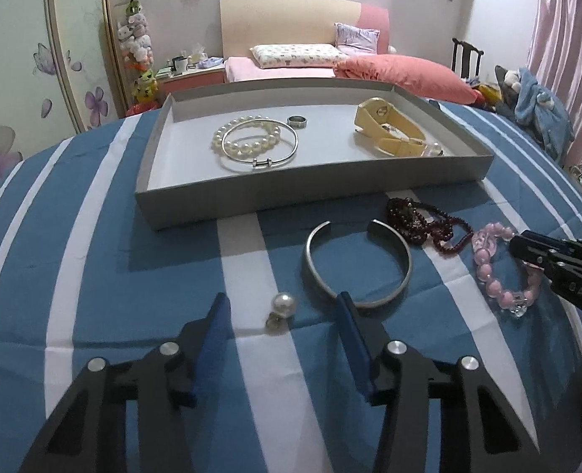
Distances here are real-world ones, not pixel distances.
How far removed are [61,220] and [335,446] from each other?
0.870 ft

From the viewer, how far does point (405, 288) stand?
14.1 centimetres

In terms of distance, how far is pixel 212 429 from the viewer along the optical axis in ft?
0.290

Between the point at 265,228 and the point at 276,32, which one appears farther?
the point at 276,32

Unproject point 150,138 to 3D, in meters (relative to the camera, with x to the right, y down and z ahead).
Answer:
(-0.117, -0.082, 0.182)

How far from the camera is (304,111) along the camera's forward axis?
289 millimetres

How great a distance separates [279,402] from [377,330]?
57 mm

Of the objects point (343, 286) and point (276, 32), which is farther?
point (276, 32)

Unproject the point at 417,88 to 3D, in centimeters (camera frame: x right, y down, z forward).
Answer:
(61.7, -71.4, 98.8)

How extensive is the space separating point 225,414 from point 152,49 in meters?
2.275

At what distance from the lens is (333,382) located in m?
0.107

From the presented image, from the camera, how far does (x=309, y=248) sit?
150 millimetres

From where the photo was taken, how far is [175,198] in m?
0.145

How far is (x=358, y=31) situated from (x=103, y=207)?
233.3 centimetres

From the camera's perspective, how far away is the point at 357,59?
110.2 cm

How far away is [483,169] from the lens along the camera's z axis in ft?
0.681

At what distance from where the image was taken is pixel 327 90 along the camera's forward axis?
31.2 cm

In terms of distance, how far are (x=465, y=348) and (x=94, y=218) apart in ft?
0.919

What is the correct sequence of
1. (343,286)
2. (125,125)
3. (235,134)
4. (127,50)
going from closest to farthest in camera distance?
(343,286)
(235,134)
(125,125)
(127,50)

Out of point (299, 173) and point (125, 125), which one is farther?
point (125, 125)

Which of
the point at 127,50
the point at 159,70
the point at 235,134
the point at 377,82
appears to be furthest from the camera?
the point at 159,70

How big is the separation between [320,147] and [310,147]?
1.0cm

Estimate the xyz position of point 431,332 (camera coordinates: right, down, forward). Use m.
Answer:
(0.079, 0.054, 0.122)
